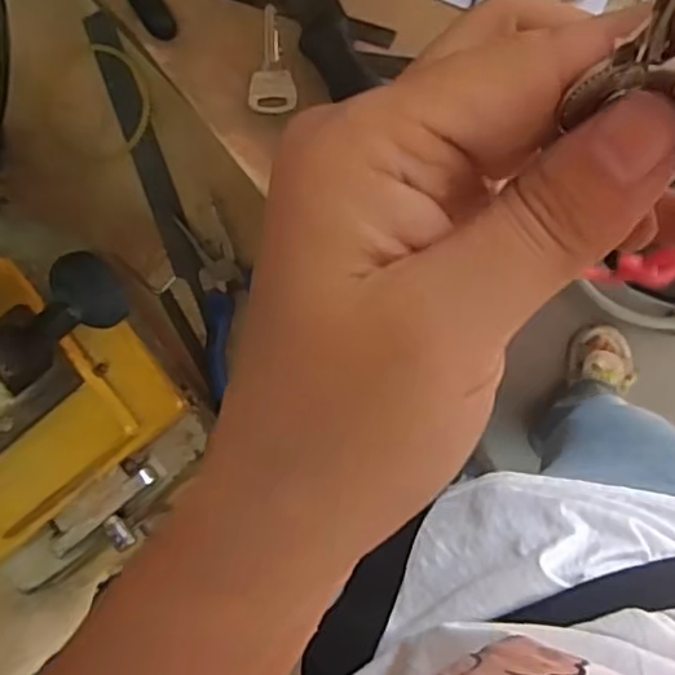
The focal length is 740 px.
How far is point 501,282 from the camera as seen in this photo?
0.115 m

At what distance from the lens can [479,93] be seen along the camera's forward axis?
11.5 centimetres

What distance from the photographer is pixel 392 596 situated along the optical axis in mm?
376

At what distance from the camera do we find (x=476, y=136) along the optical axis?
11.8 cm

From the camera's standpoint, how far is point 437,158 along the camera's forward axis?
0.119 m

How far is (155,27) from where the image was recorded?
15.41 inches

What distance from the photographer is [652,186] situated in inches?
4.59

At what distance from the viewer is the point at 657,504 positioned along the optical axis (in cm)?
41.7

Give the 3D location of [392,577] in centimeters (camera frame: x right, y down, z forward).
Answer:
(3.1, 12.5, 38.7)

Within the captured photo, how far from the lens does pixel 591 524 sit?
375 millimetres
